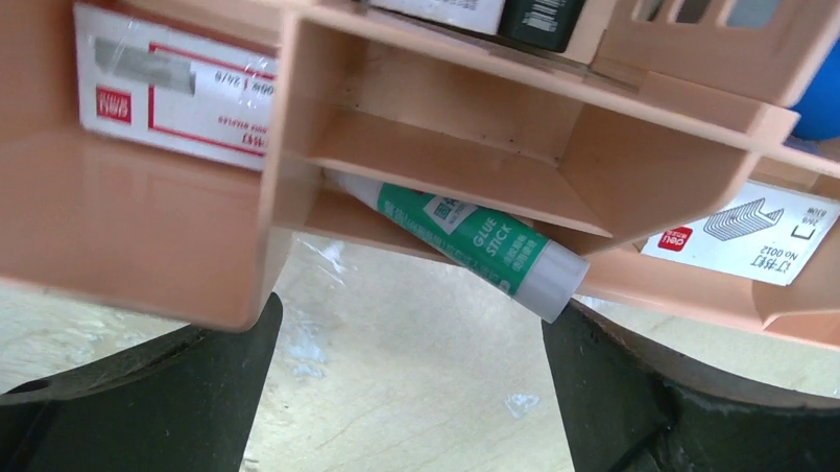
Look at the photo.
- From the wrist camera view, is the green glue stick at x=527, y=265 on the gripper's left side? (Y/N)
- N
